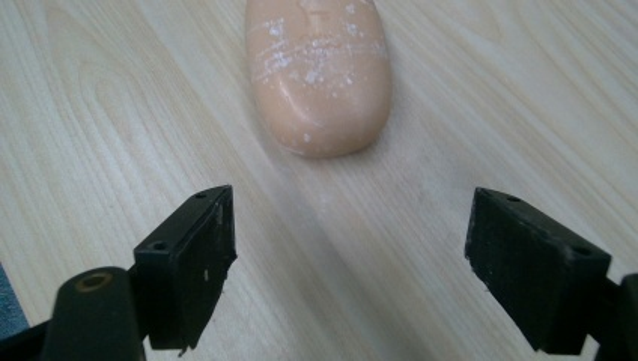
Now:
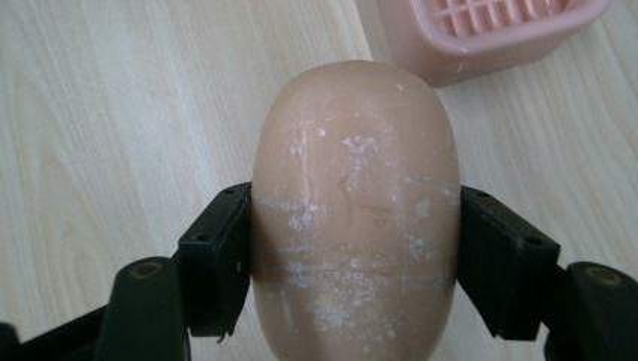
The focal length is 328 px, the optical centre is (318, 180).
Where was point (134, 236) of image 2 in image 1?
[149, 52]
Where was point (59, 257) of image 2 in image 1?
[78, 91]
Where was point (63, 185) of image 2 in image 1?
[71, 29]
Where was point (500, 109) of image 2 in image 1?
out of view
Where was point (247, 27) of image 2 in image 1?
out of view
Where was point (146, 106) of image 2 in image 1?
out of view
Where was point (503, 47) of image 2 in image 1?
out of view
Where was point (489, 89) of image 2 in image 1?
out of view
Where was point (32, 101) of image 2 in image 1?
out of view
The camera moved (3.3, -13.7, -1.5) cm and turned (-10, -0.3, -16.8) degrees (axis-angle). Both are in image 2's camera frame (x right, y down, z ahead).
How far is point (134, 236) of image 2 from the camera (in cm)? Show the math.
In image 1: (149, 52)
Lens distortion: small
With the camera's turn undone = (149, 52) rotated by (10, 0.3, 16.8) degrees = (191, -68)
Shift in y = -68 - 236 = -304 px
Pixels from centre = -68 - 180 = -248 px
Depth = (focal length × move down - pixels from centre × move ahead) / shift = (328 × (-13.7) - (-248) × (-1.5)) / (-304) = (-4493.6 - 372) / (-304) = -4865.6 / (-304) = 16.0 cm
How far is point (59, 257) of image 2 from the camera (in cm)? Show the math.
In image 1: (78, 91)
Lens distortion: small
With the camera's turn undone = (78, 91) rotated by (10, 0.3, 16.8) degrees = (108, -46)
Shift in y = -46 - 257 = -303 px
Pixels from centre = -46 - 180 = -226 px
Depth = (focal length × move down - pixels from centre × move ahead) / shift = (328 × (-13.7) - (-226) × (-1.5)) / (-303) = (-4493.6 - 339) / (-303) = -4832.6 / (-303) = 15.9 cm
